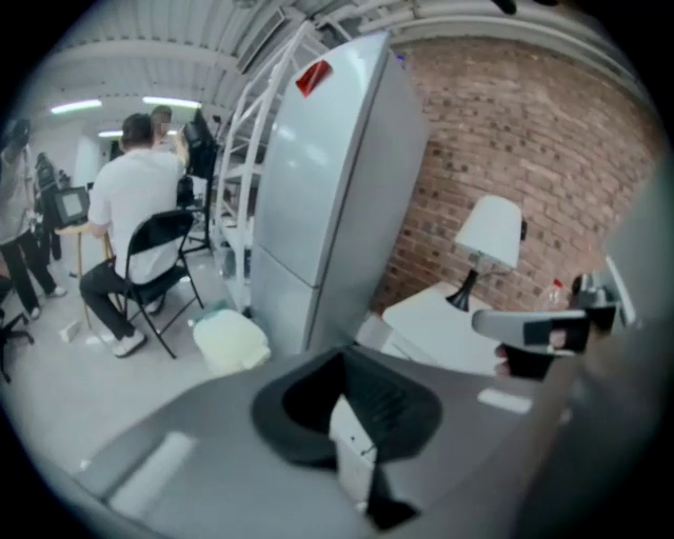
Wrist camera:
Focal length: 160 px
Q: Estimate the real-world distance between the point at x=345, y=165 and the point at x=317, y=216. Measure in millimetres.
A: They're about 149 mm apart.
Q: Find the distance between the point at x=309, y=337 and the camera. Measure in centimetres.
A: It's about 58.8 cm away.
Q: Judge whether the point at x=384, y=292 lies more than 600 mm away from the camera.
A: yes
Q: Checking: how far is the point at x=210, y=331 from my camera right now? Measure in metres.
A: 0.493 m.
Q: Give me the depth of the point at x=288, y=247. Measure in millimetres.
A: Estimated at 527 mm.
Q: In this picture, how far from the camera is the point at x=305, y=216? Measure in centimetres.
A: Estimated at 44.7 cm.
